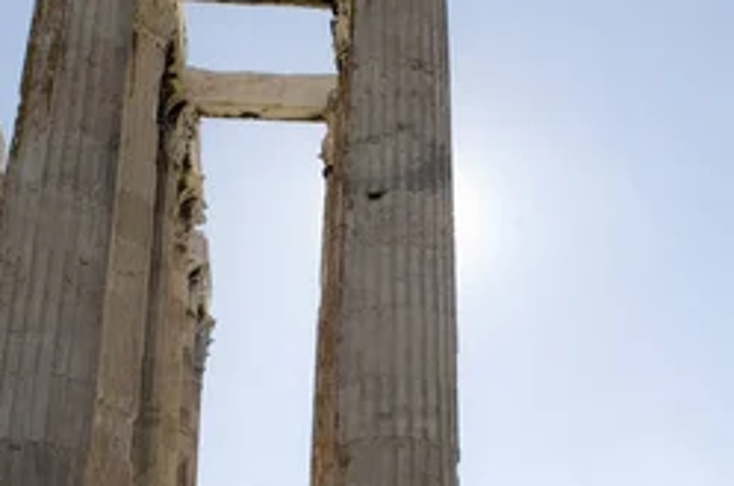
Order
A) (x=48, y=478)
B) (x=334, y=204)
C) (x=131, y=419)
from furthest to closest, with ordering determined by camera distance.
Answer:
(x=334, y=204), (x=131, y=419), (x=48, y=478)

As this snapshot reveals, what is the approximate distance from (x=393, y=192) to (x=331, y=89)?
1361 centimetres

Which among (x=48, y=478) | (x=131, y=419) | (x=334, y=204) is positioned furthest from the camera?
(x=334, y=204)

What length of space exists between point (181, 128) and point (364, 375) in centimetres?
1386

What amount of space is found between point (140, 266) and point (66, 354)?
7231mm

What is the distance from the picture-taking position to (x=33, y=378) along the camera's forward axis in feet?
52.0

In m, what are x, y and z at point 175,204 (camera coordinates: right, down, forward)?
(-4.51, -0.90, 28.07)

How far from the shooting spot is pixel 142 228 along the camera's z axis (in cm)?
2354

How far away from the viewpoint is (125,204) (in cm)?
2341

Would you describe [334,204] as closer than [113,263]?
No

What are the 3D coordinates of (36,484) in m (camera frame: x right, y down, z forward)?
(-4.27, 3.13, 15.42)

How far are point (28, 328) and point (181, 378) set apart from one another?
48.9ft

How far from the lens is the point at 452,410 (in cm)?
1626

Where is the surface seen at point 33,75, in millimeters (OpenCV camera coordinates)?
(-4945, -2493, 17699)

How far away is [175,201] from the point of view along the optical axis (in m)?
28.1

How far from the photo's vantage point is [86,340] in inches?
650

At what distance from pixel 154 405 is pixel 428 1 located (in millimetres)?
12491

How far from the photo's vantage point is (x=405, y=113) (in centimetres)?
1779

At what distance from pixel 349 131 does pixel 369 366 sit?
12.8 feet

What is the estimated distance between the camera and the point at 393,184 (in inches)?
681

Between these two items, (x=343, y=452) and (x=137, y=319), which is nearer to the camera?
(x=343, y=452)

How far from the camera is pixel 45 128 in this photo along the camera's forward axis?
56.4 feet

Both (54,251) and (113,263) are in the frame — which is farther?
(113,263)
